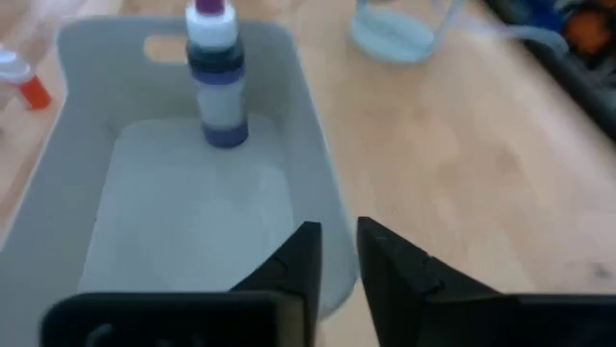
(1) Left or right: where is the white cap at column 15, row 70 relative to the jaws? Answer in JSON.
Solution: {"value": "left"}
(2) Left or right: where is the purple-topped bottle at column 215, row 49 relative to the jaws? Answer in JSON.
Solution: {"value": "left"}
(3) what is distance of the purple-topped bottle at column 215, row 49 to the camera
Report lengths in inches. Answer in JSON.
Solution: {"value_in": 6.8}
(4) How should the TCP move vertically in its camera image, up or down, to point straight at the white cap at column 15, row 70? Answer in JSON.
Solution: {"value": "up"}
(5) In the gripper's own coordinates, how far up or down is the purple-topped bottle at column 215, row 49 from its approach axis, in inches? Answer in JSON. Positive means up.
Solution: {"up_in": 2.4}
